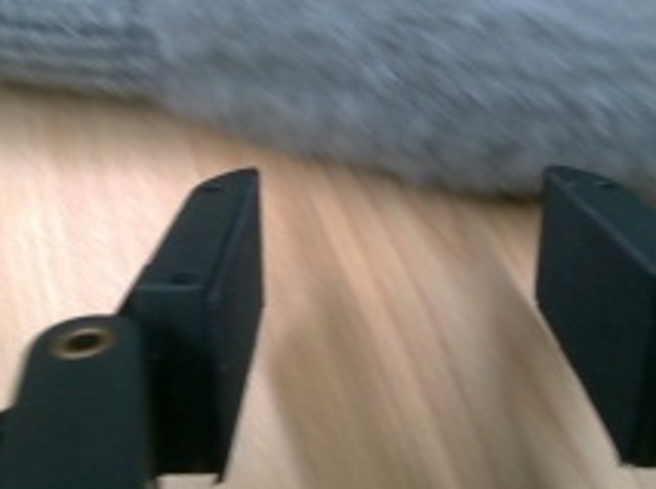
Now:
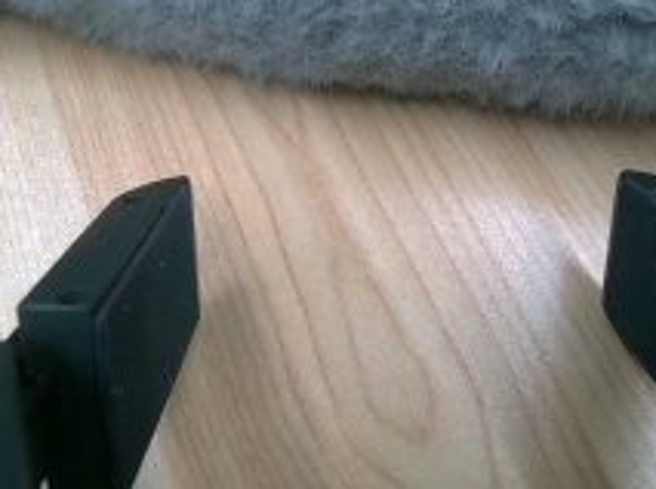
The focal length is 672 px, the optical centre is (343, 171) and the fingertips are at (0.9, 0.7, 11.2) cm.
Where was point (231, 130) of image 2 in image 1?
[384, 228]
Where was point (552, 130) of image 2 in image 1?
out of view
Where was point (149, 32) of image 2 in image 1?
[309, 139]
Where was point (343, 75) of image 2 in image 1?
[511, 187]
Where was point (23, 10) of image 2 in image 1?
[180, 114]
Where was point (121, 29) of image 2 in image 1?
[280, 135]
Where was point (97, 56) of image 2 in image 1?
[245, 153]
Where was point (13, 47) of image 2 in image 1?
[164, 143]
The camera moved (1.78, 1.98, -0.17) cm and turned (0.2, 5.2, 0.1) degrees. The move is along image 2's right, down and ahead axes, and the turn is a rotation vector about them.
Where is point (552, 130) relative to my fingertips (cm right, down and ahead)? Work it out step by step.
Same point in image 1: out of view, so can't triangulate
Depth by eye ≈ 12.2 cm
Right of the camera = (x − centre x) × depth / focal length = (552 − 343) × 12.2 / 672 = 3.8 cm
Down from the camera = (y − centre y) × depth / focal length = (130 − 171) × 12.2 / 672 = -0.7 cm
From the fingertips = (right, down, depth) − fingertips = (3.8, -0.7, 12.2) − (0.9, 0.7, 11.2) = (2.9, -1.4, 1.0) cm
Is that point where the fingertips would close? maybe
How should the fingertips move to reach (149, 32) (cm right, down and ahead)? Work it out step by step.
Same point in image 1: (309, 139)
Lens distortion: small
Without the rotation = (309, 139) rotated by (-0.2, -5.2, -0.1) degrees = (247, 141)
Disparity in y = 141 − 32 = 109 px
Pixels from centre = 141 − 171 = -30 px
Depth = (focal length × move down − pixels from centre × move ahead) / disparity = (672 × 1.98 − (-30) × (-0.17)) / 109 = (1330.56 − 5.1) / 109 = 1325.46 / 109 = 12.2 cm
Right of the camera = (x − centre x) × depth / focal length = (149 − 343) × 12.2 / 672 = -3.5 cm
Down from the camera = (y − centre y) × depth / focal length = (32 − 171) × 12.2 / 672 = -2.5 cm
From the fingertips = (right, down, depth) − fingertips = (-3.5, -2.5, 12.2) − (0.9, 0.7, 11.2) = (-4.4, -3.2, 1.0) cm
Is that point where the fingertips would close? no
